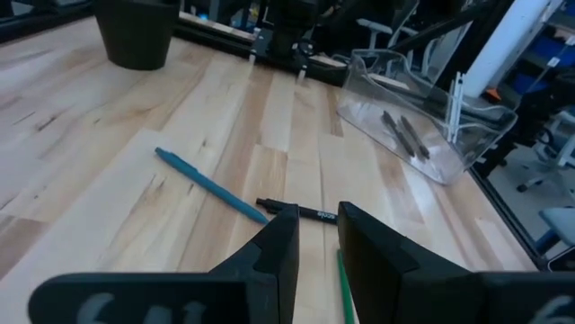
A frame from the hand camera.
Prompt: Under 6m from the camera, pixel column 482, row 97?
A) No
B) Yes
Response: B

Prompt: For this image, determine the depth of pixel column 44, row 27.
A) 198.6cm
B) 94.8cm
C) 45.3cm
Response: C

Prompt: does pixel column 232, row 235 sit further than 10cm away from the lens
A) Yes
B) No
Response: A

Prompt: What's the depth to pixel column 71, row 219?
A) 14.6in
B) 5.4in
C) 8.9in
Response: C

